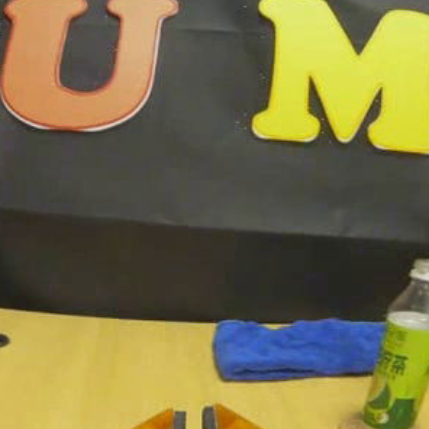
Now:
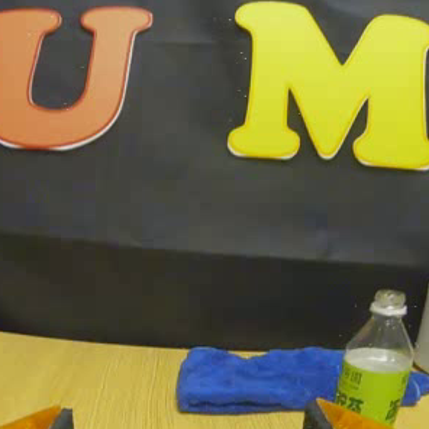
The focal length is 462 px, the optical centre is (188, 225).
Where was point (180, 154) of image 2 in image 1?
[205, 136]
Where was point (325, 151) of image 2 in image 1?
[342, 135]
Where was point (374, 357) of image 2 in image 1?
[414, 320]
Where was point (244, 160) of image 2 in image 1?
[267, 142]
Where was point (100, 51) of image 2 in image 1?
[127, 36]
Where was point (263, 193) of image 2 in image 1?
[284, 174]
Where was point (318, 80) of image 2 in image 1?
[336, 69]
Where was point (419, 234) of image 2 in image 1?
[427, 212]
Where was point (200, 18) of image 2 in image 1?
[224, 6]
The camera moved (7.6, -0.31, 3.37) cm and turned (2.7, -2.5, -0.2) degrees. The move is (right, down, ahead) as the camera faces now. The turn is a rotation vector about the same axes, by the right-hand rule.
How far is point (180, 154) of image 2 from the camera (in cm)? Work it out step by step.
In image 1: (205, 136)
Lens distortion: too large to triangulate
Depth ~ 70.7 cm
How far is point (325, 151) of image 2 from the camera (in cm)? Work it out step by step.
In image 1: (342, 135)
Lens distortion: too large to triangulate
Depth ~ 69.3 cm
